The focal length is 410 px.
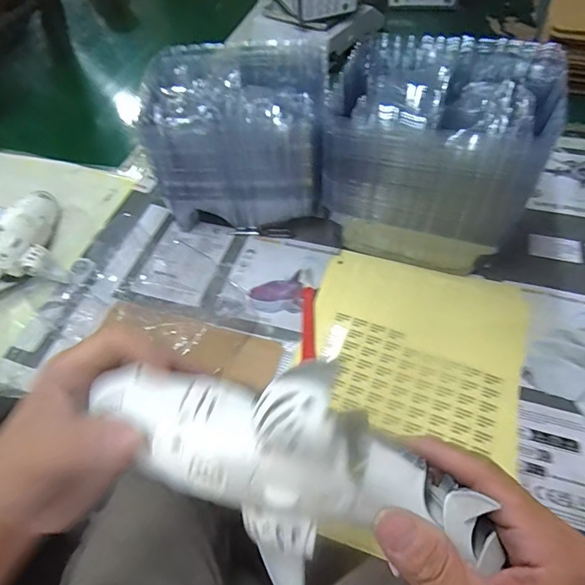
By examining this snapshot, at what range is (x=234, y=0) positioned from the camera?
94.3 cm

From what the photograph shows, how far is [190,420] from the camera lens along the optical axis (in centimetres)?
20.7

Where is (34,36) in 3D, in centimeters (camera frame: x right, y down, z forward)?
(-65.4, -65.1, 105.1)

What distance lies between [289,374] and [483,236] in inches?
12.55

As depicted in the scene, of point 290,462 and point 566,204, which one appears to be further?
point 566,204

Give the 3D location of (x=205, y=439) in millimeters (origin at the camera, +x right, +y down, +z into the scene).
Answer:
(-42, 72, 202)

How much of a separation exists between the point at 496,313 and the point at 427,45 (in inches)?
11.70

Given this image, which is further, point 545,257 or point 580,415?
point 545,257

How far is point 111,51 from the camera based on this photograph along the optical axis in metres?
0.999

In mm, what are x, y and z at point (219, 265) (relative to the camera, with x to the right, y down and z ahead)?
(-90, -34, 512)

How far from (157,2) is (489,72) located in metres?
0.929

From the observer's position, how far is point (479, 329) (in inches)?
17.28

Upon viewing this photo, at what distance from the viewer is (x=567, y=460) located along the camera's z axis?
36.3 centimetres

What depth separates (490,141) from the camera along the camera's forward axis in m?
0.373

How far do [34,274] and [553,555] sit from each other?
536 millimetres

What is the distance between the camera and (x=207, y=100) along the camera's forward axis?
0.444 metres

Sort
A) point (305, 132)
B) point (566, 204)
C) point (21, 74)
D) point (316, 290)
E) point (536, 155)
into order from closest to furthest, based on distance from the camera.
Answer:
point (536, 155)
point (305, 132)
point (316, 290)
point (566, 204)
point (21, 74)

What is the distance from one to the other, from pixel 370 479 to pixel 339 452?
0.020 meters

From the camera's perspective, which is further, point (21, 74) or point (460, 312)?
point (21, 74)

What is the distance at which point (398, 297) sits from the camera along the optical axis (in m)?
0.471

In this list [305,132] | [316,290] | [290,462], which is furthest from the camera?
[316,290]

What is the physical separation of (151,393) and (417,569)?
0.152m

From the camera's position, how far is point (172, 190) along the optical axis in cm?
50.9
